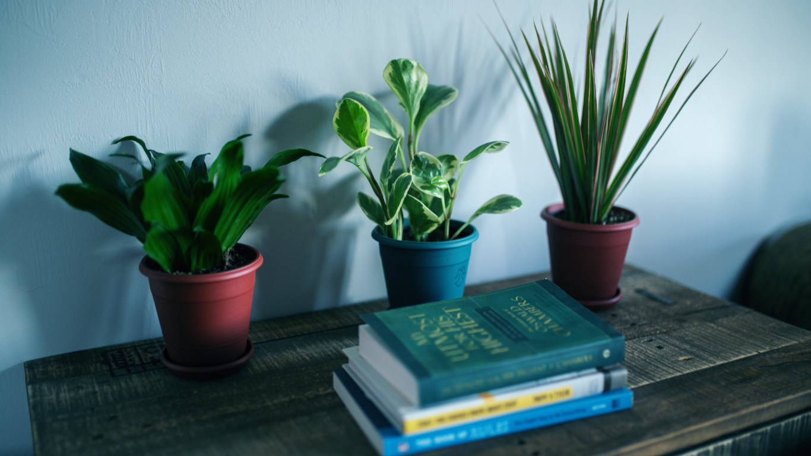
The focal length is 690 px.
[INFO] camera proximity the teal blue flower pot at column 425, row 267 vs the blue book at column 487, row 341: The blue book.
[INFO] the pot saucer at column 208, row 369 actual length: 78 mm.
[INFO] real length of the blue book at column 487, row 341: 222 mm.
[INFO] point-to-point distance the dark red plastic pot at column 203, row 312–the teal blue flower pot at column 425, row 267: 221 mm.
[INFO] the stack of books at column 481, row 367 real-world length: 241 mm.
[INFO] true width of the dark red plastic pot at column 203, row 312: 128 mm.
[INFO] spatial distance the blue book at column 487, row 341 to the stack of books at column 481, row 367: 43 mm.
